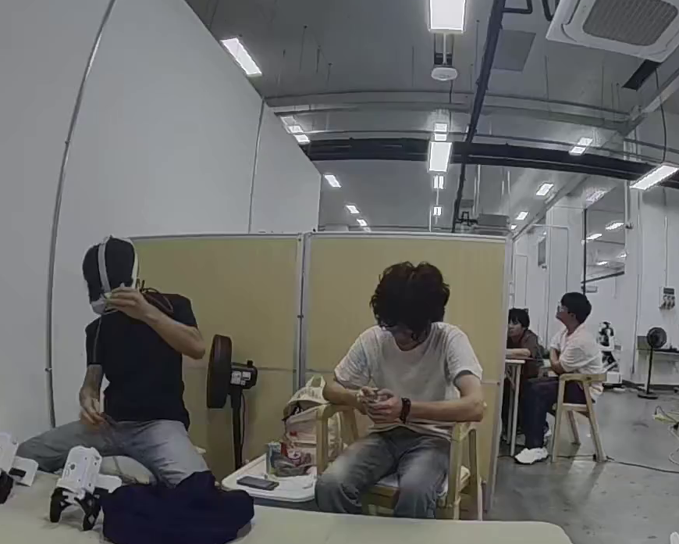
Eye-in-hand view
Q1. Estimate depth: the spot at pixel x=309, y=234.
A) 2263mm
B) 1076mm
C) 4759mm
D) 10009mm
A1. A

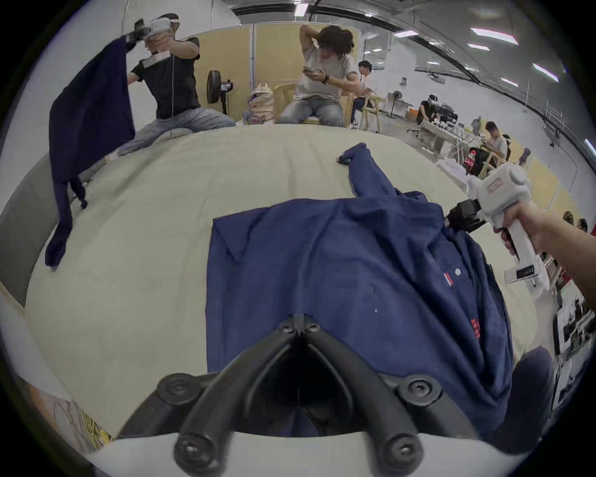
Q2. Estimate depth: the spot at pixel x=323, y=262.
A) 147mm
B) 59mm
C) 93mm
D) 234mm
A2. D

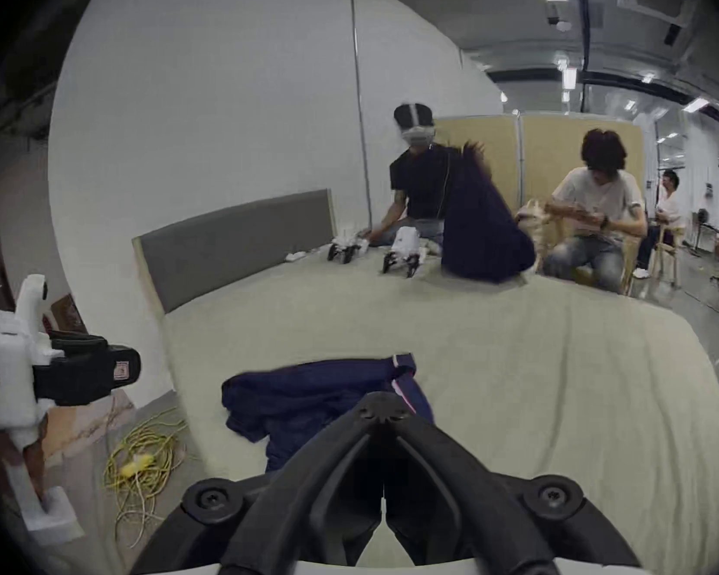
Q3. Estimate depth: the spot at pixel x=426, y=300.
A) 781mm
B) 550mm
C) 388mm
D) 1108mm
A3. A

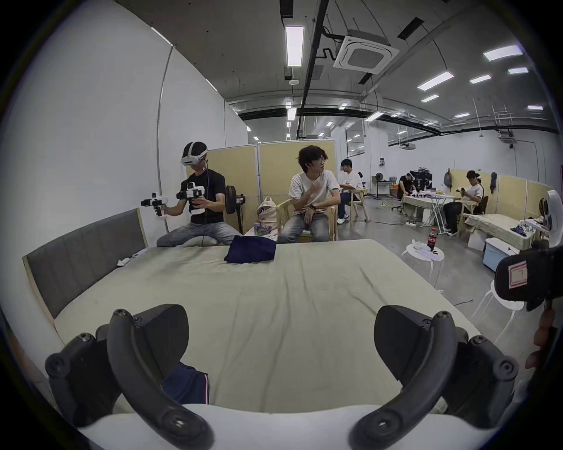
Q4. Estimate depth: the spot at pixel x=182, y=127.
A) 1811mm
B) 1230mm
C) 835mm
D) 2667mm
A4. A

